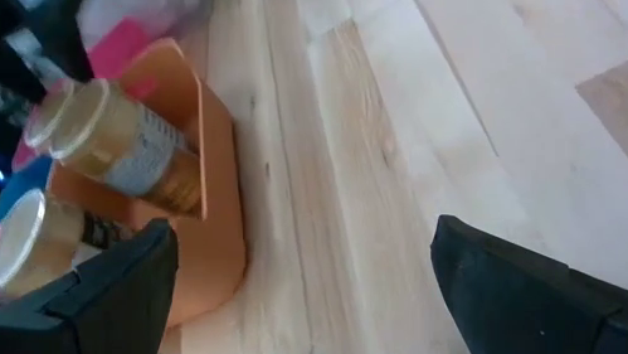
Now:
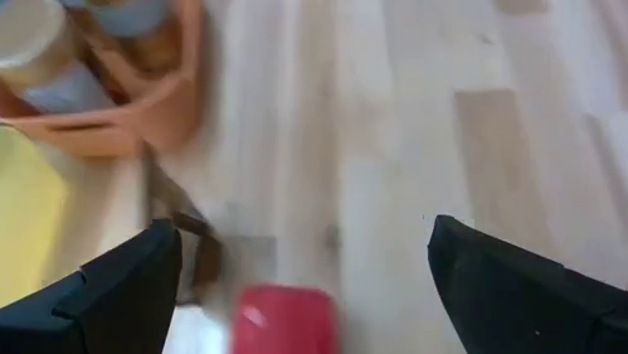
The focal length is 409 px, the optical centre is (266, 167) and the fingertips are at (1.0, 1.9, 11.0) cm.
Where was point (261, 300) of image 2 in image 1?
out of view
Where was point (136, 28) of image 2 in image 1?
[148, 178]
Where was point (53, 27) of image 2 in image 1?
[38, 223]
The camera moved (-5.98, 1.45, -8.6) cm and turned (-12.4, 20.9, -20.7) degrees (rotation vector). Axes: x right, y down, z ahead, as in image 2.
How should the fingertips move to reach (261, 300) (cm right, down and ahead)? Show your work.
Match in image 1: out of view, so can't triangulate
Depth ≈ 19.2 cm
Right of the camera = (x - centre x) · depth / focal length = (261 - 266) · 19.2 / 409 = -0.2 cm
Down from the camera = (y - centre y) · depth / focal length = (300 - 167) · 19.2 / 409 = 6.2 cm
From the fingertips = (right, down, depth) - fingertips = (-0.2, 6.2, 19.2) - (1.0, 1.9, 11.0) = (-1.2, 4.3, 8.2) cm
Between the fingers? no
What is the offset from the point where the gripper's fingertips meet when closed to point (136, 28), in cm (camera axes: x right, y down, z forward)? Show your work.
Match in image 1: (148, 178)
Lens distortion: small
Corrected for the turn = (148, 178) rotated by (12.4, -20.9, 20.7) degrees = (-23, -2)
Disparity in x = -23 - 136 = -159 px
Pixels from centre = -23 - 266 = -289 px
Depth = (focal length · move right - pixels from centre · move ahead) / disparity = (409 · (-5.98) - (-289) · (-8.6)) / (-159) = (-2445.82 - 2485.4) / (-159) = -4931.22 / (-159) = 31.0 cm
Right of the camera ≈ -10.0 cm
Down from the camera ≈ -10.7 cm
From the fingertips = (right, down, depth) - fingertips = (-10.0, -10.7, 31.0) - (1.0, 1.9, 11.0) = (-11.0, -12.6, 20.0) cm
Between the fingers? no
